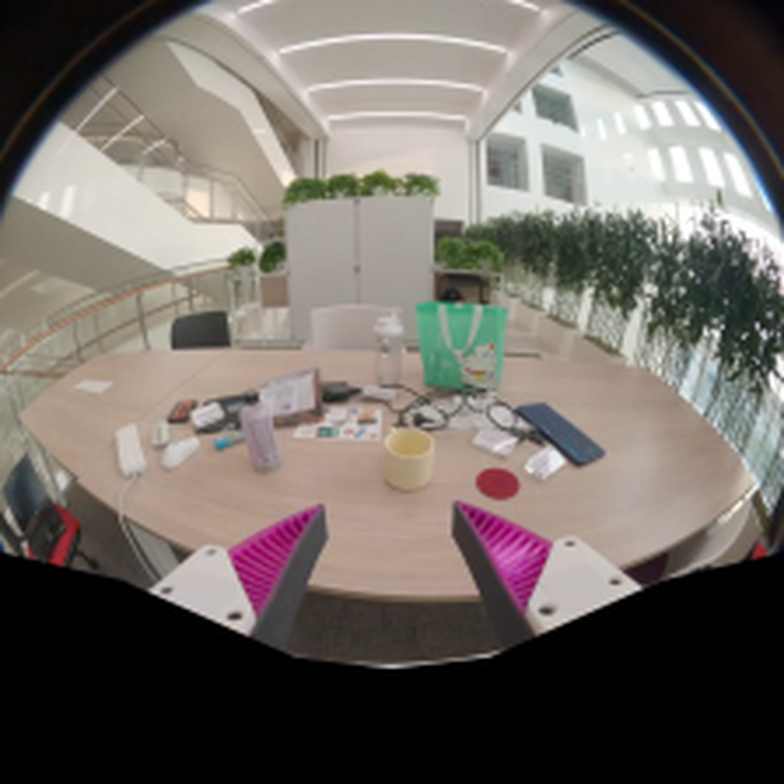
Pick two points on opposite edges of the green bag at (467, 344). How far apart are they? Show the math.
True size: about 24.2 cm
Endpoints: (421, 344), (502, 344)
Size in pixels = 502 - 421 = 81 px
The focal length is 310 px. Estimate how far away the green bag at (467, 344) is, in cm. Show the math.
Depth = focal length * true size / size in pixels = 310 * 24.2 / 81 = 92.6 cm
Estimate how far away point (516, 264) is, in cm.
423.8
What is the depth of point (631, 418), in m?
0.787
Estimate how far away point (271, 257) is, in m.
3.065
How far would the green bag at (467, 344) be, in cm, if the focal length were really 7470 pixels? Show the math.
Depth = focal length * true size / size in pixels = 7470 * 24.2 / 81 = 2231.8 cm
